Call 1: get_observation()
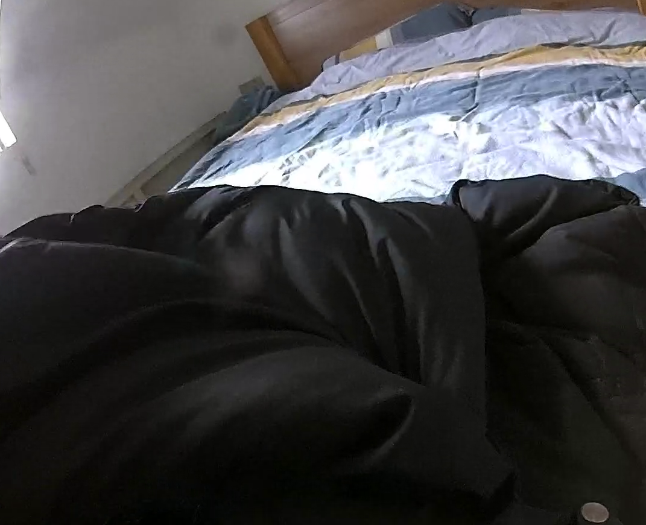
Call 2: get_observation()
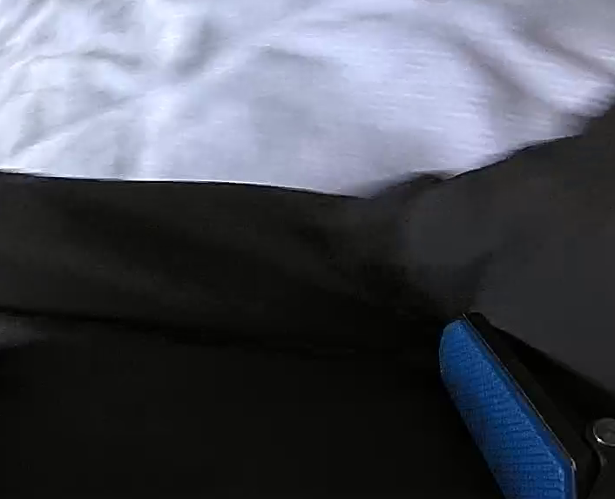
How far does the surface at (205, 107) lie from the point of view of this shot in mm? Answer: 237
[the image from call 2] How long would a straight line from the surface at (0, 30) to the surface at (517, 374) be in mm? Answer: 441
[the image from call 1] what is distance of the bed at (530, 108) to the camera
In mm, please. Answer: 518
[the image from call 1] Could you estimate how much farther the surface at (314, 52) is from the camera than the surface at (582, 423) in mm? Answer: 1500
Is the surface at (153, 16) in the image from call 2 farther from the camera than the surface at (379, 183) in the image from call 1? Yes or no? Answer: no
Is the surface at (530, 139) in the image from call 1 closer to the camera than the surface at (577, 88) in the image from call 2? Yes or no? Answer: no
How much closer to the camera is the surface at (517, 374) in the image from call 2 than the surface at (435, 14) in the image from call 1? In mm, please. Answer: 1128
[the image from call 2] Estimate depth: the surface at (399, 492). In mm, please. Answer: 98
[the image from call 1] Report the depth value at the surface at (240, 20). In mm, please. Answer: 1626
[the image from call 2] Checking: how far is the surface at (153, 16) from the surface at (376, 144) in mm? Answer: 176
